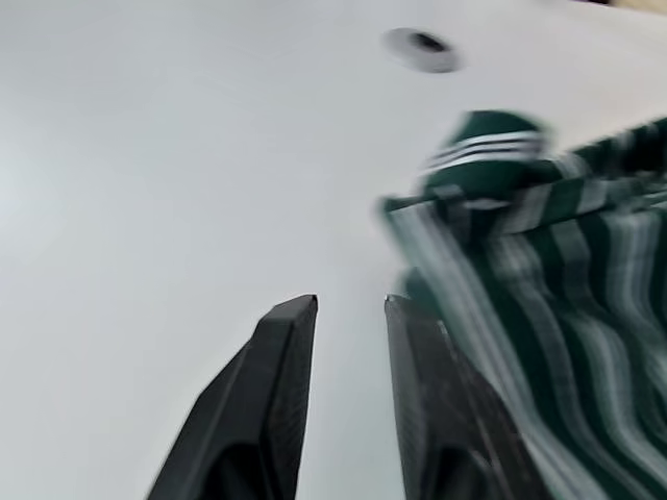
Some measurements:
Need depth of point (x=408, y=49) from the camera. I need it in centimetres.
24.6 centimetres
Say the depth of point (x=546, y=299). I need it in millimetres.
142 millimetres
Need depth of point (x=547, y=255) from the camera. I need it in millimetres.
150 millimetres
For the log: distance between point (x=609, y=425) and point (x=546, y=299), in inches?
2.2 inches
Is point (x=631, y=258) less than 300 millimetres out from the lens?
yes
